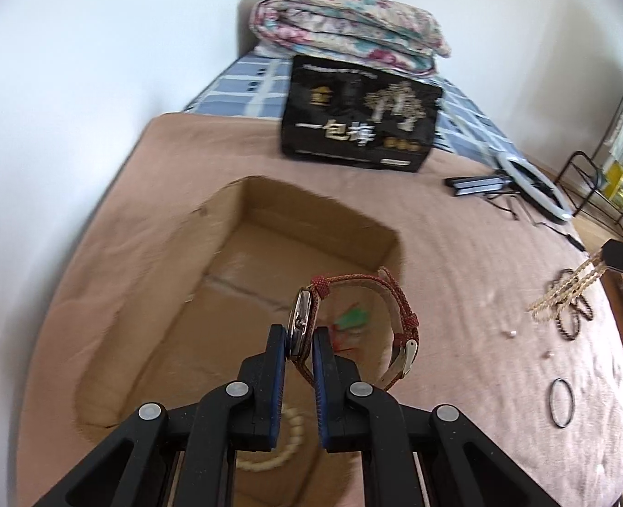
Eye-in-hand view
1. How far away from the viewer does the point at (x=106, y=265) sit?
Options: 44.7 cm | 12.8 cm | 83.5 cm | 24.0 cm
24.0 cm
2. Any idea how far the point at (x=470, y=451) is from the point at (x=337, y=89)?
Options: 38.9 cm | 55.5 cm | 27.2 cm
38.9 cm
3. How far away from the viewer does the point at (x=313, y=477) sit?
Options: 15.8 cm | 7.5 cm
15.8 cm
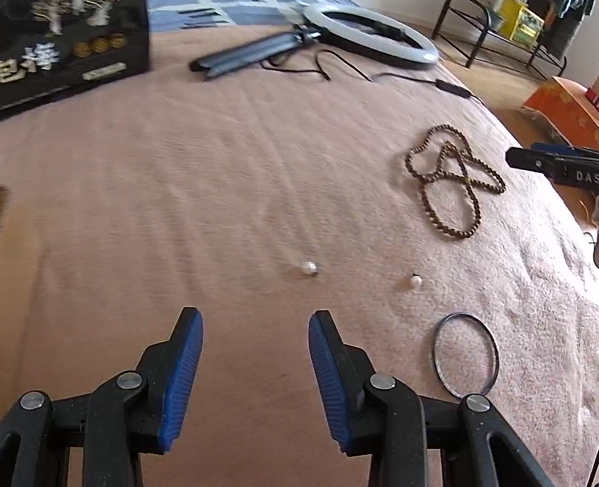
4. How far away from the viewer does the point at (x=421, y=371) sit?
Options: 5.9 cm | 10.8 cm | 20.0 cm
20.0 cm
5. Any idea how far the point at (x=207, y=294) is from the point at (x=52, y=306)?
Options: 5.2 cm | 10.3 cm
10.3 cm
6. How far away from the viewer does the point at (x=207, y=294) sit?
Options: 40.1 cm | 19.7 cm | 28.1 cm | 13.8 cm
19.7 cm
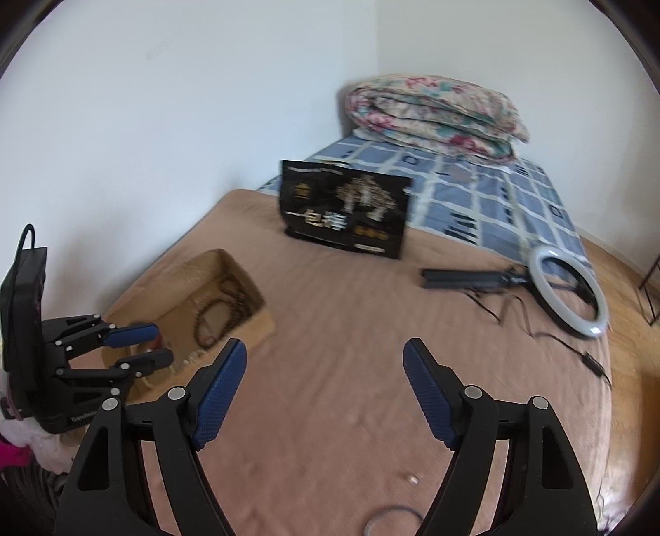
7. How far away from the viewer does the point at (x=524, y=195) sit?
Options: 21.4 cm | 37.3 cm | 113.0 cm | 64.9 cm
64.9 cm
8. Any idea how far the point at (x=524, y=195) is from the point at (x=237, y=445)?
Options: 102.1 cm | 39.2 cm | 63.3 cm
102.1 cm
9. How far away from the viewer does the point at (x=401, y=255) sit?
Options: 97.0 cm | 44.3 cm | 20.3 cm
44.3 cm
